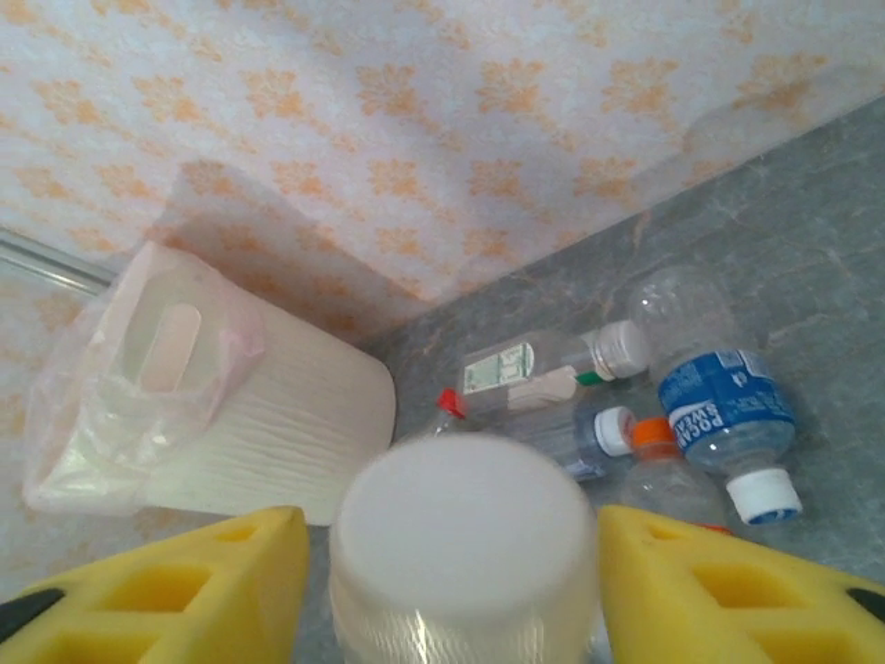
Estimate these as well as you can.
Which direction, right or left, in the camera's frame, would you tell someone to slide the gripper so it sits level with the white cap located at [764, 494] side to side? right
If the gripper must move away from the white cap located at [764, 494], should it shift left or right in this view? left
